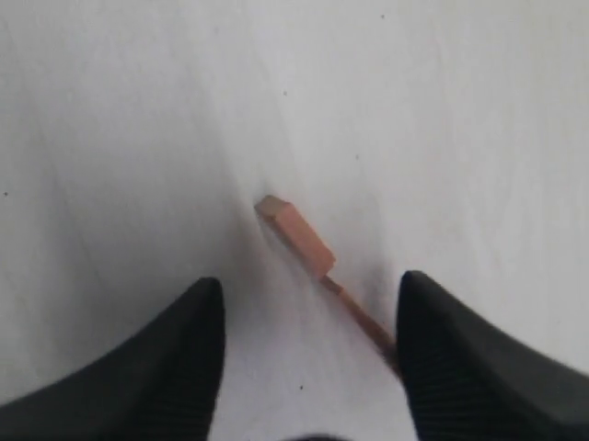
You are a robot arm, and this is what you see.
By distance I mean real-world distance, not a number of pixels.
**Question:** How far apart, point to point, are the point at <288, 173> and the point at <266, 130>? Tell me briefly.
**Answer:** ~1.4 cm

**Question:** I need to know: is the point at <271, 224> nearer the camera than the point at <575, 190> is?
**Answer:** Yep

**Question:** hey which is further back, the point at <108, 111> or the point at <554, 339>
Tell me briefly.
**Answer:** the point at <554, 339>

